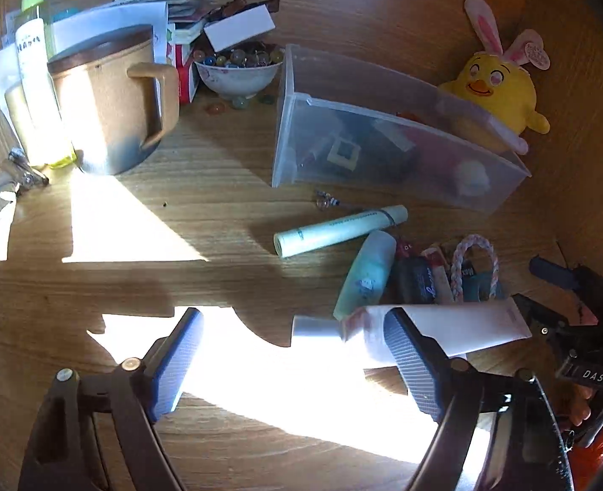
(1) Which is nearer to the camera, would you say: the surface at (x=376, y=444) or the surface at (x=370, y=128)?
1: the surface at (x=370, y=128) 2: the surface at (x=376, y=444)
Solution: 2: the surface at (x=376, y=444)
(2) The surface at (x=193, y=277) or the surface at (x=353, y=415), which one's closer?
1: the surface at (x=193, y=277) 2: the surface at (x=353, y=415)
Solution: 2: the surface at (x=353, y=415)
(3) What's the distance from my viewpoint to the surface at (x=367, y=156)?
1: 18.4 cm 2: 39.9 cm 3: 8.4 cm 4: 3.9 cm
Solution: 1: 18.4 cm
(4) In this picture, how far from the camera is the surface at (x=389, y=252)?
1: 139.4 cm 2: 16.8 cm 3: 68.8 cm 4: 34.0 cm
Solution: 2: 16.8 cm
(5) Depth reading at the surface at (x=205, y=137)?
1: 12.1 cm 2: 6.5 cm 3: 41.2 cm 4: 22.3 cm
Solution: 4: 22.3 cm
